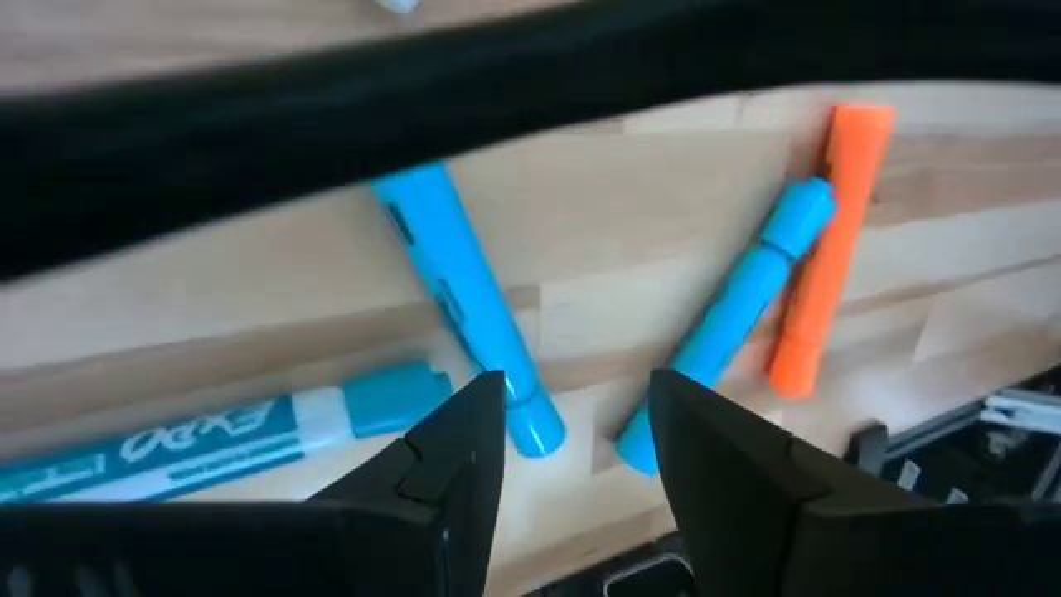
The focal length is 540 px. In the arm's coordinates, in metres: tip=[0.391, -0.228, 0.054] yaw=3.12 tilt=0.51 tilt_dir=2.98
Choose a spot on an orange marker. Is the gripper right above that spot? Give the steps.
Orange marker: pixel (823, 249)
Going straight down, the gripper lands at: (493, 318)
Error right in the image: about 0.134 m
Error up in the image: about -0.002 m
Image right, in the arm's axes = (cos(yaw), sin(yaw)) = (cos(3.12), sin(3.12)) = (-1.000, 0.022)
Image up, in the arm's axes = (-sin(yaw), cos(yaw)) = (-0.022, -1.000)
Move = error right * image right + error up * image up = 0.134 * (-1.000, 0.022) + (-0.002) * (-0.022, -1.000) = (-0.134, 0.005) m
New position = tip + move = (0.391, -0.228) + (-0.134, 0.005) = (0.257, -0.223) m
Distance to move = sqrt((-0.134)^2 + 0.005^2) = 0.134 m
Lined up (within 0.02 m)? 0.134 >= 0.02, so no
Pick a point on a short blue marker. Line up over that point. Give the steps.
Short blue marker: pixel (469, 312)
Going straight down, the gripper lands at: (493, 318)
Error right in the image: about -0.007 m
Error up in the image: about 0.003 m
Image right, in the arm's axes = (cos(yaw), sin(yaw)) = (cos(3.12), sin(3.12)) = (-1.000, 0.022)
Image up, in the arm's axes = (-sin(yaw), cos(yaw)) = (-0.022, -1.000)
Move = error right * image right + error up * image up = -0.007 * (-1.000, 0.022) + 0.003 * (-0.022, -1.000) = (0.007, -0.003) m
New position = tip + move = (0.391, -0.228) + (0.007, -0.003) = (0.398, -0.231) m
Distance to move = sqrt(0.007^2 + (-0.003)^2) = 0.008 m
Lined up before the move (within 0.02 m)? 0.008 < 0.02, so yes
